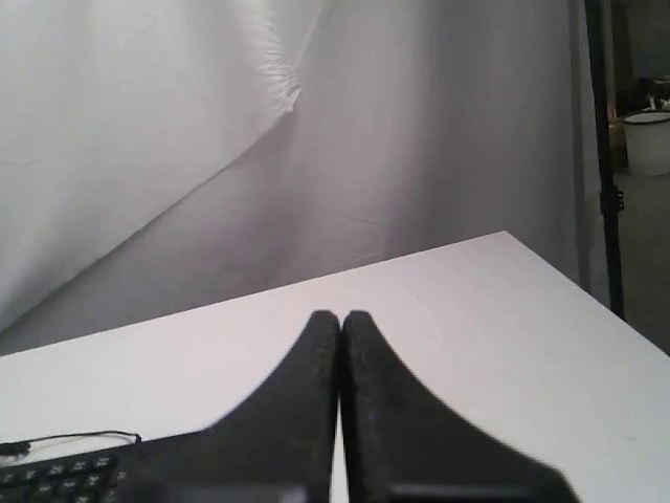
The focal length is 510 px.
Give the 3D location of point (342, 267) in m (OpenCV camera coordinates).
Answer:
(0.013, 0.061, 0.833)

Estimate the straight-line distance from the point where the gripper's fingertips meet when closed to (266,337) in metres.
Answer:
0.44

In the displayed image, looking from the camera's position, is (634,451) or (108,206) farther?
(108,206)

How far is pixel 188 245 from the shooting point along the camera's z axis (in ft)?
2.62

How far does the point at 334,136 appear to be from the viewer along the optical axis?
77.2cm

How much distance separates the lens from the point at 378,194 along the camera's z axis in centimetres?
80.2

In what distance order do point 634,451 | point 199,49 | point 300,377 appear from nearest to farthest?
point 300,377, point 634,451, point 199,49

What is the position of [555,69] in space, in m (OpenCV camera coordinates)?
(0.329, -0.239, 0.775)

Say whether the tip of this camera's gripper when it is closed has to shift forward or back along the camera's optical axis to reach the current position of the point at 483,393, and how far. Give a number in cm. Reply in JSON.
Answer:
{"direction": "forward", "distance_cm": 28.2}

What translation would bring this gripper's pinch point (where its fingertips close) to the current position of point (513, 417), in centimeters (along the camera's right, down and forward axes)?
(12.7, 10.1, 25.3)

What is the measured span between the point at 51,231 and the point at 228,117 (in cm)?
31.7

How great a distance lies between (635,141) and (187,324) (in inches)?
87.71

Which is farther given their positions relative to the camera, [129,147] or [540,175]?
[540,175]

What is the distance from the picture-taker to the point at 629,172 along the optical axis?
2.31 meters

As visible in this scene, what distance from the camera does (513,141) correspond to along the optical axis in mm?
800

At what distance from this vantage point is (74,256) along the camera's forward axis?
0.79 m

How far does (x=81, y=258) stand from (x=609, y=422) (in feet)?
2.38

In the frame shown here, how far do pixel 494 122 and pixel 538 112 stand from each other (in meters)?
0.07

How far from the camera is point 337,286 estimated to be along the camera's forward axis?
2.032ft

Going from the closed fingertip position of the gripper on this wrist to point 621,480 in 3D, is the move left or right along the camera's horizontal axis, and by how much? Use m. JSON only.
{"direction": "right", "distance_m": 0.170}

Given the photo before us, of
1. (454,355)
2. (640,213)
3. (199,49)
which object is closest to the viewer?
(454,355)

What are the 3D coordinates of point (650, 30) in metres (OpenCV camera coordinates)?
(1.468, -0.925, 2.416)

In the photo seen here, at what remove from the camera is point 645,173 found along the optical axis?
223.7cm

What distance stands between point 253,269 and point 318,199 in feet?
0.50

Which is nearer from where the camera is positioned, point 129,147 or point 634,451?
point 634,451

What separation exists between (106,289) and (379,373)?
0.81 m

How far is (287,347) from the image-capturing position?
51.8 centimetres
